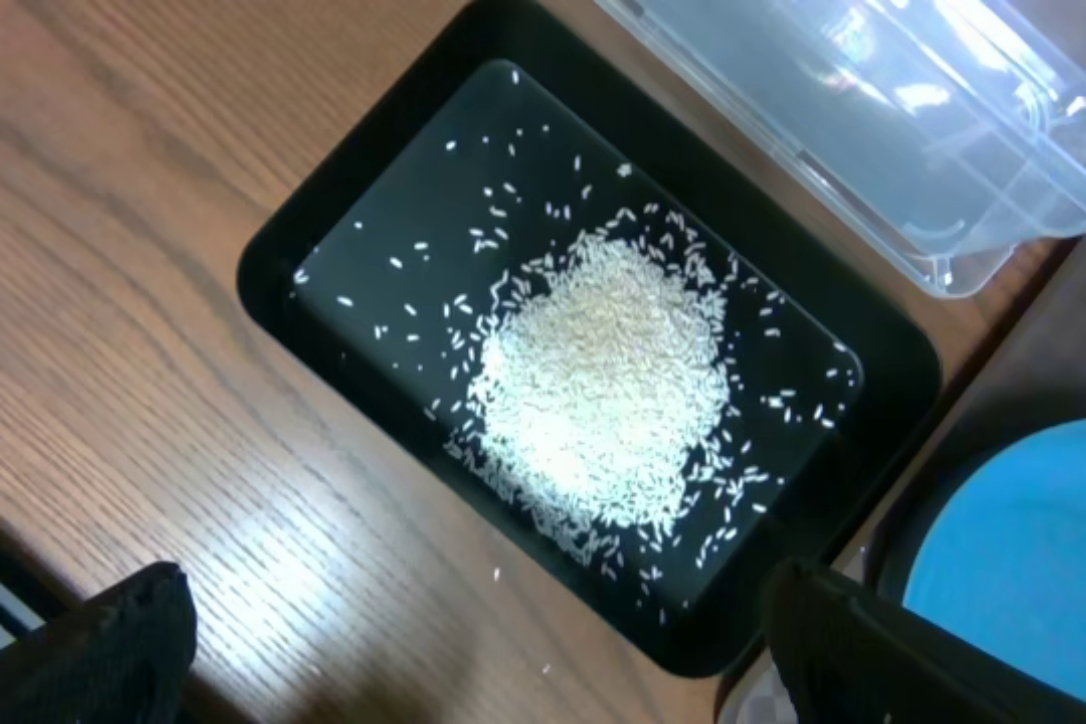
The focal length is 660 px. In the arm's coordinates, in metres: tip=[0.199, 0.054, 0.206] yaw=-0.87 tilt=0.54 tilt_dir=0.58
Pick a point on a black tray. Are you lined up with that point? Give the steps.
Black tray: at (507, 77)
Where the gripper would land: (443, 471)
Error right in the image ≈ 0.030 m
Error up in the image ≈ 0.193 m
Image right, in the arm's axes = (cos(yaw), sin(yaw)) = (cos(-0.87), sin(-0.87)) = (0.645, -0.764)
Image up, in the arm's axes = (-sin(yaw), cos(yaw)) = (0.764, 0.645)
Move = error right × image right + error up × image up = 0.030 × (0.645, -0.764) + 0.193 × (0.764, 0.645) = (0.167, 0.102) m
Goal = tip + move = (0.199, 0.054) + (0.167, 0.102) = (0.366, 0.156) m
Distance to move = √(0.167² + 0.102²) = 0.196 m
Lined up (within 0.02 m)? 0.196 ≥ 0.02, so no
